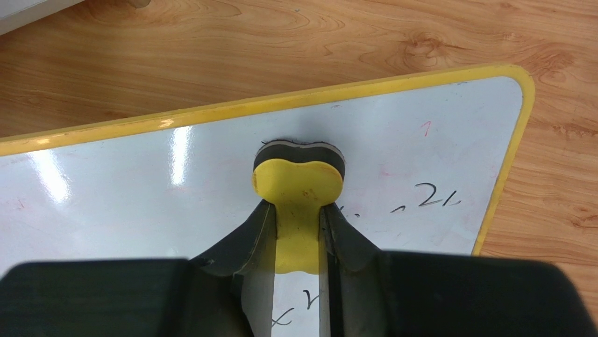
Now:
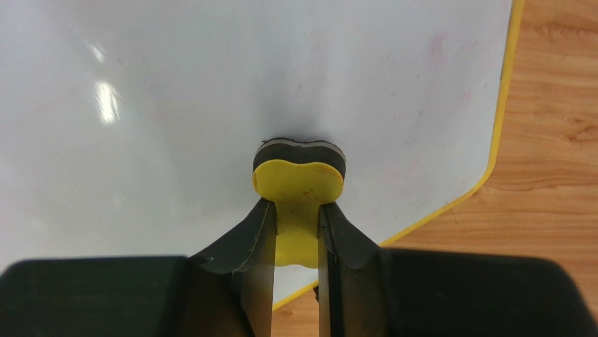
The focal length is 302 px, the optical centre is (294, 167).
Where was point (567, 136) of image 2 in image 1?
[572, 222]
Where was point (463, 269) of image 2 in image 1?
on the gripper
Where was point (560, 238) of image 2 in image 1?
hidden
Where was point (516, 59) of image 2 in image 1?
[533, 152]
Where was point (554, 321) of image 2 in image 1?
on the gripper
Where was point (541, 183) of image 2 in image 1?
[542, 258]
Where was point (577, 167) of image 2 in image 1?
[577, 249]
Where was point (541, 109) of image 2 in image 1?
[550, 196]
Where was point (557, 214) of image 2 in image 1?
hidden
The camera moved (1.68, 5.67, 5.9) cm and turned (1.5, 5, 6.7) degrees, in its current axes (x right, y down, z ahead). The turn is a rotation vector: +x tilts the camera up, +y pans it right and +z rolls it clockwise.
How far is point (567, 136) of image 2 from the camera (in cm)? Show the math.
In image 1: (572, 222)
Lens distortion: small
Without the rotation = (572, 222) rotated by (-1.5, -5, -6.7) degrees = (532, 197)
Disparity in y = 197 − 136 = 61 px
Pixels from centre = 197 − 167 = 30 px
Depth = (focal length × move down − pixels from centre × move ahead) ÷ disparity = (302 × 5.67 − 30 × 5.9) ÷ 61 = (1712.34 − 177) ÷ 61 = 1535.34 ÷ 61 = 25.2 cm
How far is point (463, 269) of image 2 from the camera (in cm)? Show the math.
In image 1: it moves with the camera, so can't triangulate
Estimated depth ≈ 3.3 cm
